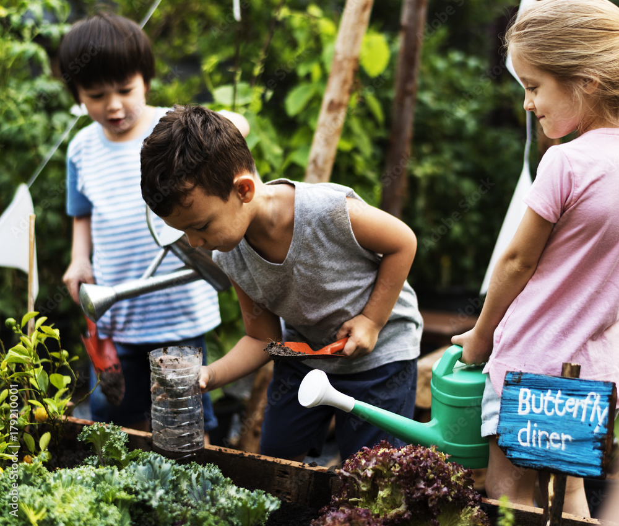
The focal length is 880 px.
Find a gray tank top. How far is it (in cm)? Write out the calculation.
Location: (325, 281)
Edge pixels: (267, 183), (395, 359)
Size in pixels = √((395 - 267)² + (359 - 183)²) = 218 px
Real size ≈ 43.8 cm
Distance from the camera = focal length · real size / size in pixels = 880 · 43.8 / 218 = 176.8 cm
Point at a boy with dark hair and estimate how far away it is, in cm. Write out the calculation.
Location: (121, 207)
Edge pixels: (96, 15), (149, 427)
Size in pixels = √((149 - 96)² + (427 - 15)²) = 415 px
Real size ≈ 97.3 cm
Distance from the camera = focal length · real size / size in pixels = 880 · 97.3 / 415 = 206.3 cm
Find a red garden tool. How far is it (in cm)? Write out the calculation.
Location: (105, 363)
Edge pixels: (85, 316), (119, 404)
Size in pixels = √((119 - 85)² + (404 - 316)²) = 94 px
Real size ≈ 21.7 cm
Distance from the camera = focal length · real size / size in pixels = 880 · 21.7 / 94 = 203.1 cm
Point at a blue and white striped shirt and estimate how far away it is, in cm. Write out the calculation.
Location: (130, 241)
Edge pixels: (83, 130), (171, 340)
Size in pixels = √((171 - 83)² + (340 - 130)²) = 228 px
Real size ≈ 53.3 cm
Distance from the camera = focal length · real size / size in pixels = 880 · 53.3 / 228 = 205.7 cm
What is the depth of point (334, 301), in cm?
176.3
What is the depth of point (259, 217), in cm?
170.5
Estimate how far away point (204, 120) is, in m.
1.65
